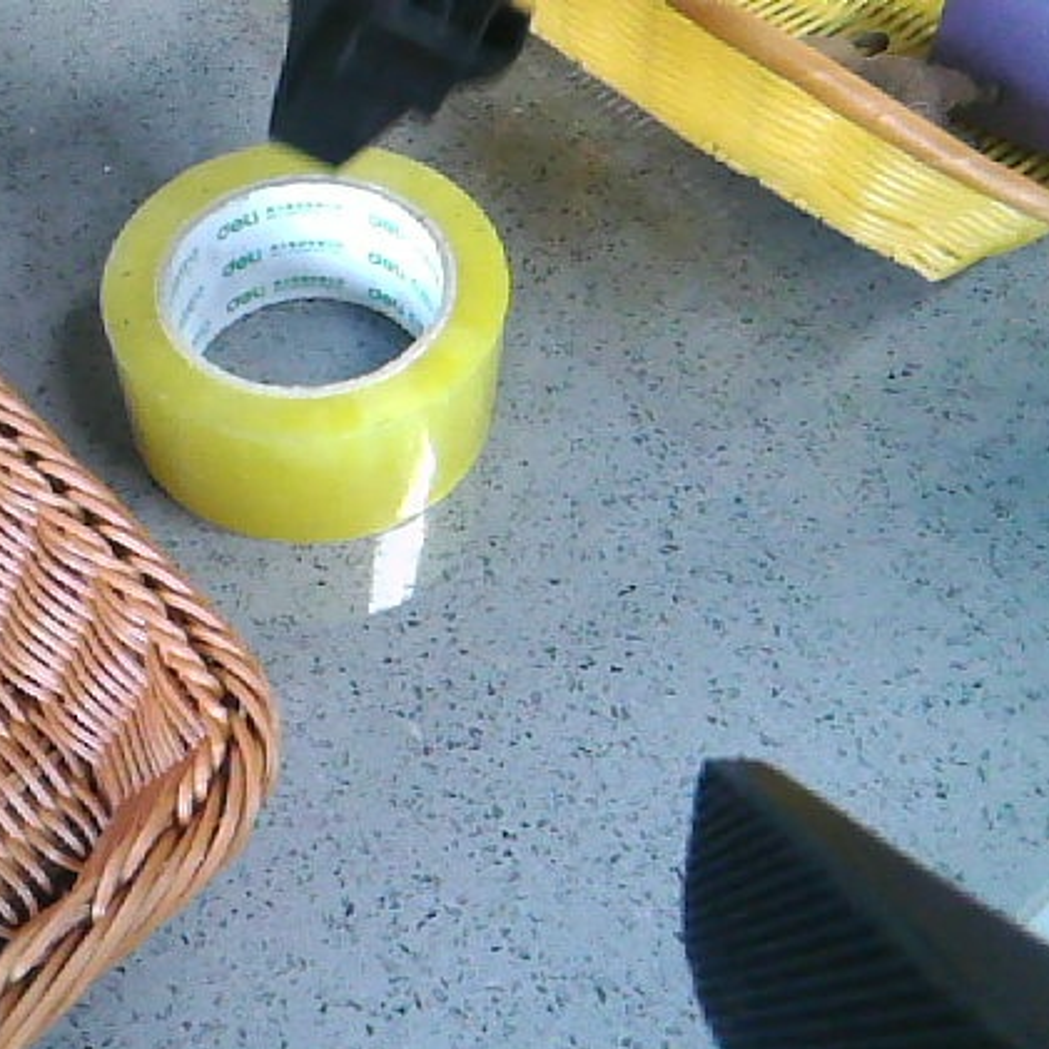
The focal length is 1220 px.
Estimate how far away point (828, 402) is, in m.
0.360
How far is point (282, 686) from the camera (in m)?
0.321
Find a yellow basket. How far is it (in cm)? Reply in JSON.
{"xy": [723, 68], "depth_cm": 37.2}
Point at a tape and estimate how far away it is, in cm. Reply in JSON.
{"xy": [252, 230], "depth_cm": 36.8}
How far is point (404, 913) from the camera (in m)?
0.288
